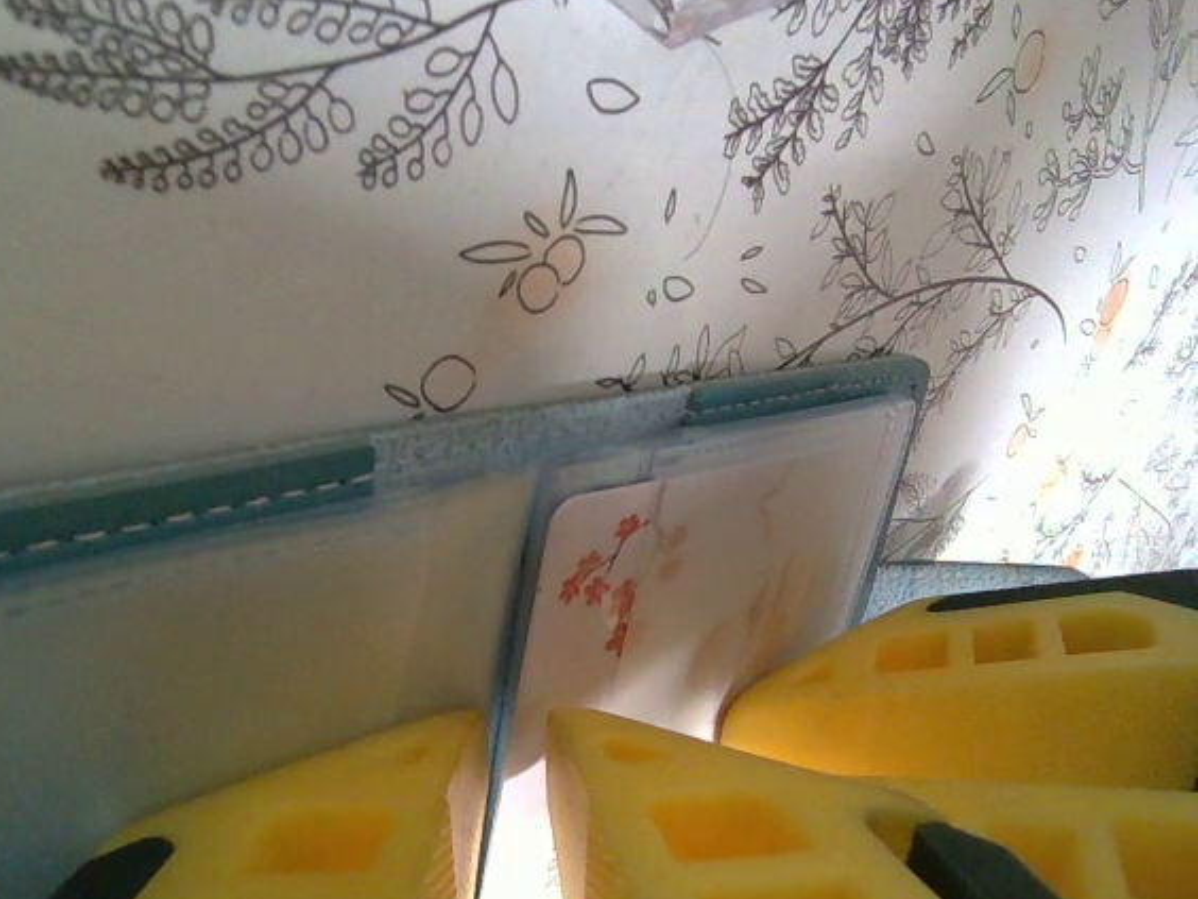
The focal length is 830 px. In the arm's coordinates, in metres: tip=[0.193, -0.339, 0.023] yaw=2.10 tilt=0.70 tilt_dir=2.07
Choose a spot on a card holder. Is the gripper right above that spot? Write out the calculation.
Card holder: at (77, 655)
Spot straight below the gripper: (541, 742)
Error right in the image ≈ -0.040 m
Error up in the image ≈ 0.031 m
Image right, in the arm's axes = (cos(yaw), sin(yaw)) = (cos(2.10), sin(2.10)) = (-0.505, 0.863)
Image up, in the arm's axes = (-sin(yaw), cos(yaw)) = (-0.863, -0.505)
Move = error right × image right + error up × image up = -0.040 × (-0.505, 0.863) + 0.031 × (-0.863, -0.505) = (-0.007, -0.050) m
New position = tip + move = (0.193, -0.339) + (-0.007, -0.050) = (0.186, -0.389) m
Distance to move = √((-0.007)² + (-0.050)²) = 0.050 m
Lined up (within 0.02 m)? 0.050 ≥ 0.02, so no
